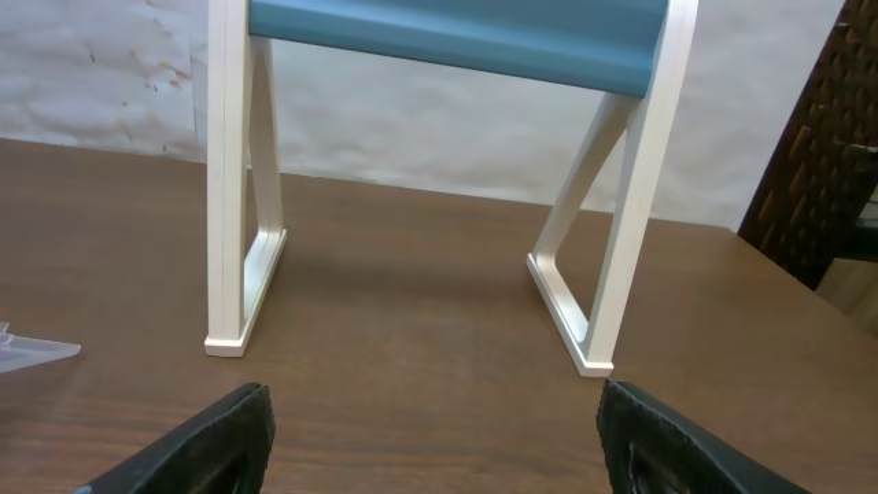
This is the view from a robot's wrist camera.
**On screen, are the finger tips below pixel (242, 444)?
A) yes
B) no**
B)

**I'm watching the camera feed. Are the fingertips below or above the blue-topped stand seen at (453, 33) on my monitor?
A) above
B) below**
B)

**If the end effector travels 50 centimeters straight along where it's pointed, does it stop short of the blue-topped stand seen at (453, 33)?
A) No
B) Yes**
A)

